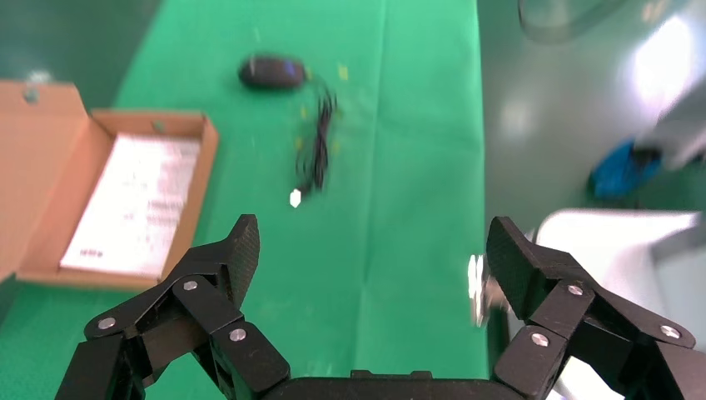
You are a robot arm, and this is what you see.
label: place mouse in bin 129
distance camera the spot at pixel x=446, y=172
Use centimeters.
51.3 centimeters
what depth is the mouse seen at x=270, y=72 at
Use centimeters.
57.9 centimeters
Determine the additional camera distance of the spot at pixel x=333, y=42 over the spot at pixel x=290, y=308. Use centimeters.
19.5 centimeters
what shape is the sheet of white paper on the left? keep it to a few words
rectangular
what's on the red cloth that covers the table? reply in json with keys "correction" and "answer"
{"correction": "the cloth is green, not red", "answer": "a dark computer mouse with its cable, and a cardboard box at the left"}
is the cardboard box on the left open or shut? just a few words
it's open
Work out how far the spot at pixel x=382, y=91 is from the camera's viewpoint. Use centimeters.
58.2 centimeters
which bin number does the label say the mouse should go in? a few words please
bin 129
